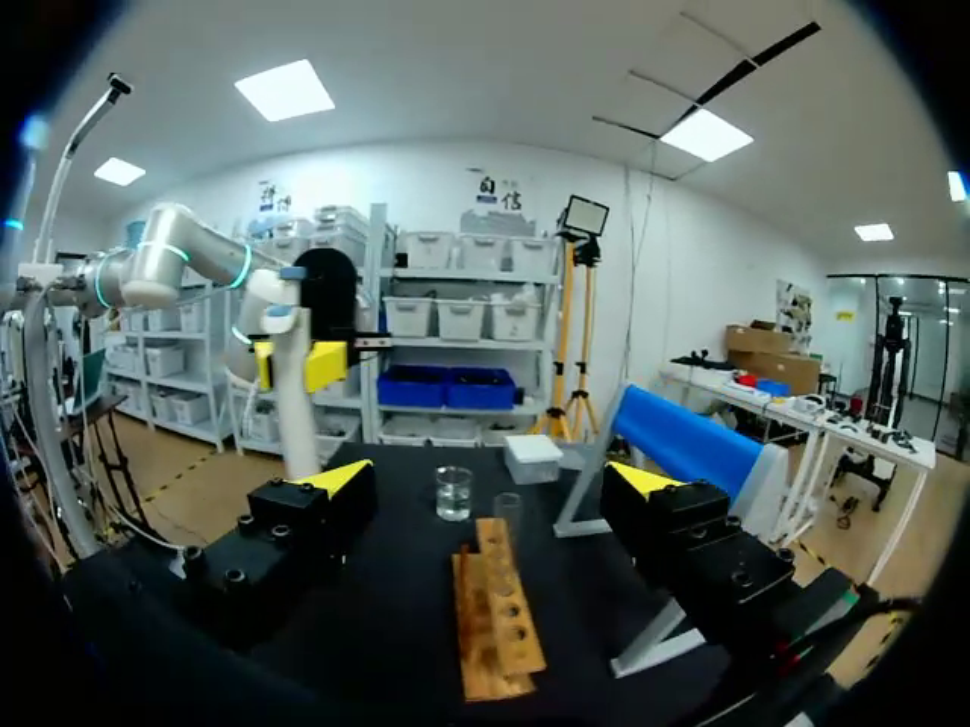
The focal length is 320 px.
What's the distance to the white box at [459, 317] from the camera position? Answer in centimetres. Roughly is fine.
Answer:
Approximately 184 centimetres
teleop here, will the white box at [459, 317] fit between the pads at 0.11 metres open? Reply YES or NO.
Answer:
NO
